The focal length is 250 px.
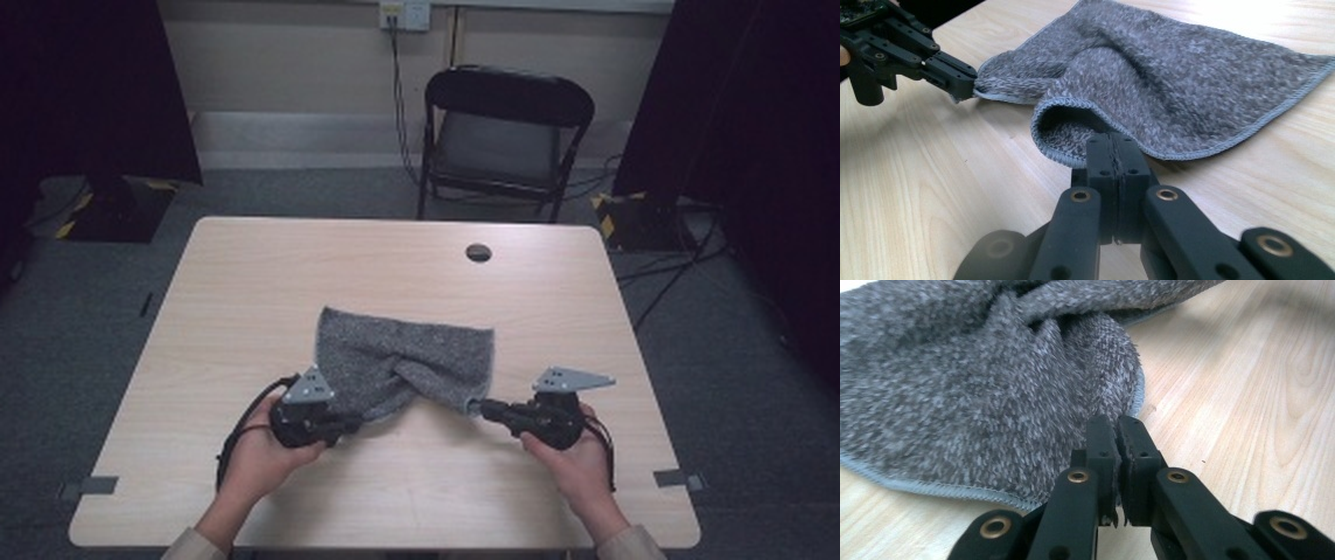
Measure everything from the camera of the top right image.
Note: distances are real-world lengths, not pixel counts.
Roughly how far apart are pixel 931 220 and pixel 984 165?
52 mm

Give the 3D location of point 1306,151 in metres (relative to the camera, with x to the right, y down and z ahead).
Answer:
(0.120, 0.006, 0.137)

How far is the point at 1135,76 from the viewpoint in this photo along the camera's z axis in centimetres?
18.3

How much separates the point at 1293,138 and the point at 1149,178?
119 mm

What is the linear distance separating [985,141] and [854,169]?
148mm

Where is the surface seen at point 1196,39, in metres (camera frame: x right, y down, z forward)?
(0.084, -0.077, 0.192)

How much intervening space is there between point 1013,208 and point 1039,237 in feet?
0.38

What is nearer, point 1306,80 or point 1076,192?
point 1076,192

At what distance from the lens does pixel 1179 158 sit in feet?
0.46

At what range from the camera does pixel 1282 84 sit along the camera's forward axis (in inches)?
6.20

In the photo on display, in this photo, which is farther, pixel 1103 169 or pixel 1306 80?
pixel 1306 80

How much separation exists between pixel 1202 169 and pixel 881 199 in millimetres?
248

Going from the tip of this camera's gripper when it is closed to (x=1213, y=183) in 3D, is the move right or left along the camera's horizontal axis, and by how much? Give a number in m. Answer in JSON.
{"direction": "right", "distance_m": 0.062}

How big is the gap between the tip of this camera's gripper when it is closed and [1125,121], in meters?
0.06

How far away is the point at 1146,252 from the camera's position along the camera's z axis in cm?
7.4

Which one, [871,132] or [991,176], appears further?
[871,132]

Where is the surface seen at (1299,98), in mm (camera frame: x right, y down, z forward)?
(133, -26, 156)

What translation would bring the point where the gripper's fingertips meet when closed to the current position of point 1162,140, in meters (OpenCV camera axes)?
(0.037, -0.008, 0.041)

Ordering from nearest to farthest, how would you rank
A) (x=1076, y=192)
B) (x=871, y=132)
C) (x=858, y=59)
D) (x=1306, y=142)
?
(x=1076, y=192)
(x=1306, y=142)
(x=858, y=59)
(x=871, y=132)

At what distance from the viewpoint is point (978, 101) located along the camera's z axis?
0.26 meters

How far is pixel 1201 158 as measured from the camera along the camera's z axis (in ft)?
0.49

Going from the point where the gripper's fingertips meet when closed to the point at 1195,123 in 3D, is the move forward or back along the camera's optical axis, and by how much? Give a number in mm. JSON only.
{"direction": "forward", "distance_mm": 36}

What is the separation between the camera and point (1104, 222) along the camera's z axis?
0.08 metres

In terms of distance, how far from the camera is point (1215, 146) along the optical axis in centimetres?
14.8

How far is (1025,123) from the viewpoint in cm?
21.9

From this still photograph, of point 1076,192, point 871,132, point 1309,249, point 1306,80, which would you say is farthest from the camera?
point 871,132

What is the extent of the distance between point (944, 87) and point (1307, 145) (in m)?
0.27
